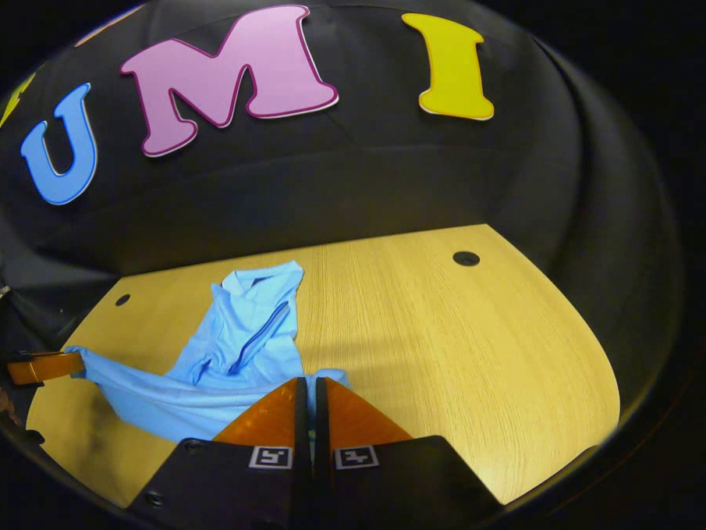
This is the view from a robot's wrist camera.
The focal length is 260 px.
**What's the distance between the point at (466, 300) and the bench at (471, 357) in centimeters? Just the number.**
11.5

**Can you see whether the bench at (471, 357) or the point at (287, 134) is farther from the camera?**
point at (287, 134)

**Checking: how far is the shirt at (245, 342) from my camera right now in centimeters? Just the number.**
29.6

**Which one is more distant from the lens: the point at (488, 331) or the point at (483, 114)?**
point at (483, 114)

**Quick one: depth of the point at (104, 279) in centimeters? Just the number.**
49.3

**How far does the camera sit from the point at (292, 287) in centimeters? Just the number.**
42.2

**I'm trying to figure out if the point at (425, 265) or the point at (466, 300) is closer to the camera. Which?**
point at (466, 300)

**Give the 3D distance separating the point at (287, 134) and the point at (488, 331). (in centimeters) Just the number.**
45.9

